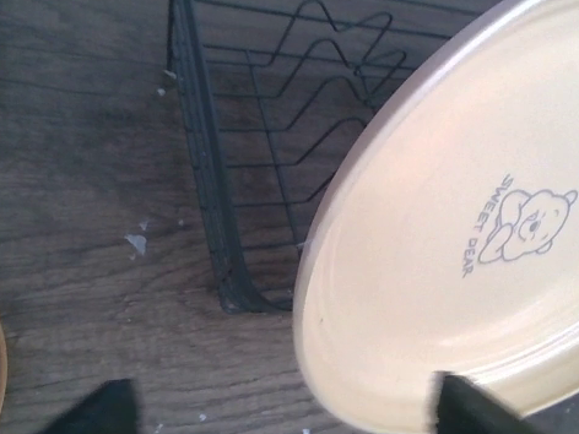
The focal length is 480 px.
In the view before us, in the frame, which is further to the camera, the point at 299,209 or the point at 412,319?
the point at 299,209

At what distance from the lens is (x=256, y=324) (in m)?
0.32

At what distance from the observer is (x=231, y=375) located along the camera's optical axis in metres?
0.30

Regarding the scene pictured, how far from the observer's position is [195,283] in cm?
31.3

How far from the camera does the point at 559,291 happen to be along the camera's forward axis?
0.21m

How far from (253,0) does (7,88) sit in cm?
22.6

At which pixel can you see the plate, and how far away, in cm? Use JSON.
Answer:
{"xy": [499, 215], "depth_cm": 17.0}

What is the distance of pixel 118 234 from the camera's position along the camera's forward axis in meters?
0.30

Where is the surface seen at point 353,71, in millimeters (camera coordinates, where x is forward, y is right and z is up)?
(448, 59, 134)

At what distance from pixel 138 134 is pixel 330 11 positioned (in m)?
0.25

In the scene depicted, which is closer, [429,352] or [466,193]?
[466,193]

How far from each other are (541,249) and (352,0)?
0.39m

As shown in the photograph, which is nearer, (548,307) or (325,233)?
(325,233)

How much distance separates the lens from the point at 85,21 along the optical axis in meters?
0.36

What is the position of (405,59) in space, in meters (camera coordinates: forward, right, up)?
(0.494, 0.118, 0.160)

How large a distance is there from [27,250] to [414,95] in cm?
25.4

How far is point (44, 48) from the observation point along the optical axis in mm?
335

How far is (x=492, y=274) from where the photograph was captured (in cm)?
18.8
